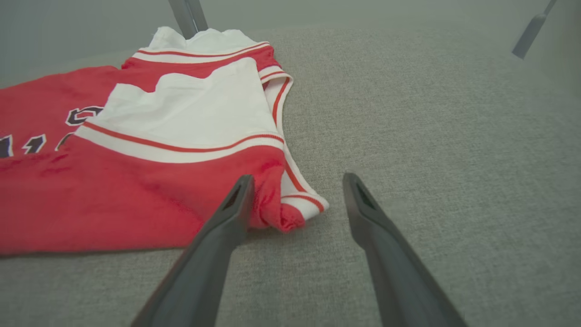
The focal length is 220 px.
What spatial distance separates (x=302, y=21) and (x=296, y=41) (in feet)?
1.187

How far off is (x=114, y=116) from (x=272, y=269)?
17.5 cm

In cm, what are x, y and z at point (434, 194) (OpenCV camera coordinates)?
(8.7, 1.9, 13.3)

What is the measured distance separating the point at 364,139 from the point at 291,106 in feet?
0.216

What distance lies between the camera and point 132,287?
11.5cm

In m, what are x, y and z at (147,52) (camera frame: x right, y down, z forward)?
(-0.158, -0.123, 0.244)

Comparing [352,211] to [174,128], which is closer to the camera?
[352,211]

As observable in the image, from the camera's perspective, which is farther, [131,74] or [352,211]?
[131,74]

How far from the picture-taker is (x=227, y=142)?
15.4 cm

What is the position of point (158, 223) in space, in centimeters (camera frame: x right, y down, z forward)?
(-7.7, 3.6, 13.1)

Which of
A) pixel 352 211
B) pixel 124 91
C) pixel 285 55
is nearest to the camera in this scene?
pixel 352 211

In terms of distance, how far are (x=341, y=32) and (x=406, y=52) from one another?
3.29 inches

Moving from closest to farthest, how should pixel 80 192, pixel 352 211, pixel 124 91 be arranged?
pixel 352 211 → pixel 80 192 → pixel 124 91

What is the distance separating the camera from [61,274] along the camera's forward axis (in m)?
0.120

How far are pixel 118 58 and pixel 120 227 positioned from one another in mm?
266

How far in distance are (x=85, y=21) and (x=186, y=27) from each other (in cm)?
22.8

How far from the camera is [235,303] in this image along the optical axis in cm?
10.8

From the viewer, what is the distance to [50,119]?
19.5 centimetres

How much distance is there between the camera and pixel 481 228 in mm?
120

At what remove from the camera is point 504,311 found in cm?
9.8

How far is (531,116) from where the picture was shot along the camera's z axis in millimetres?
168

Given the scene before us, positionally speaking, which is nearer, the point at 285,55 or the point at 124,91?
the point at 124,91

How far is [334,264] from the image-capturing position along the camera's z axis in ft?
0.376
